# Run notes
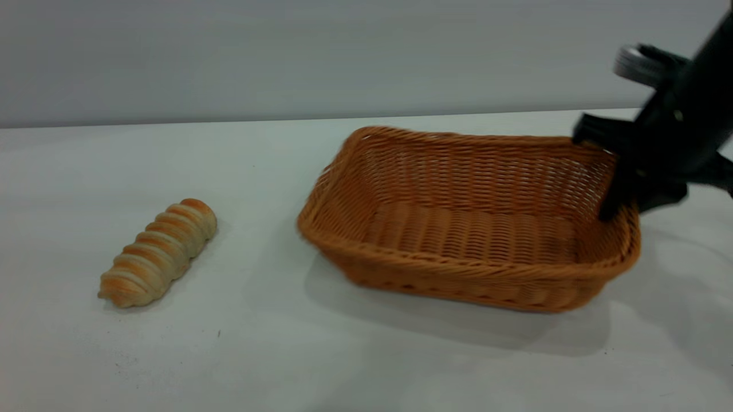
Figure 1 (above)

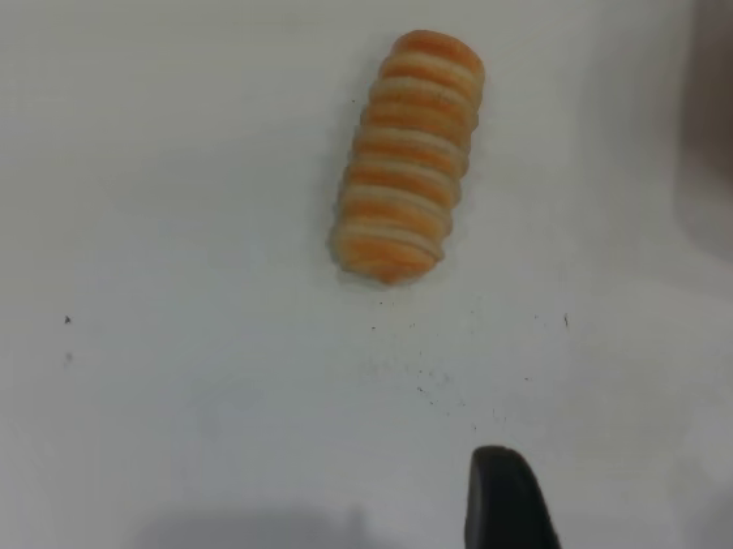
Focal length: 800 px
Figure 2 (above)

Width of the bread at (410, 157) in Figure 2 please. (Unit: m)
0.064 metres
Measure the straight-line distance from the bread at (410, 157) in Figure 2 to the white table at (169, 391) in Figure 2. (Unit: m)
0.179 metres
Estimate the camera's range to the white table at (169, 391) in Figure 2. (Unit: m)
0.425 metres
